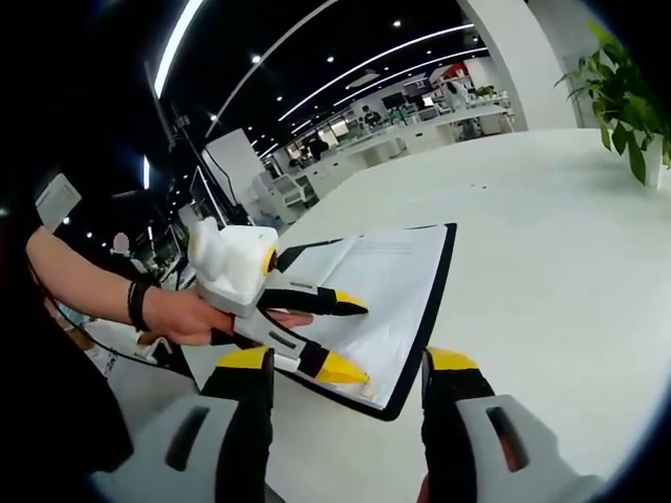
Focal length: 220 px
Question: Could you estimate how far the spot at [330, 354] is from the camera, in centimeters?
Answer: 18.7 centimeters

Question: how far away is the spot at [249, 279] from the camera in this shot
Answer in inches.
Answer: 6.4 inches

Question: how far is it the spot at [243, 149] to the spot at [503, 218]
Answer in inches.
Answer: 202.9 inches

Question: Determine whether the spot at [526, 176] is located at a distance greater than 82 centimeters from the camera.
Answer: no

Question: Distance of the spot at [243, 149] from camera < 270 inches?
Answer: yes

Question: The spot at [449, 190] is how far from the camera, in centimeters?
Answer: 46.9 centimeters

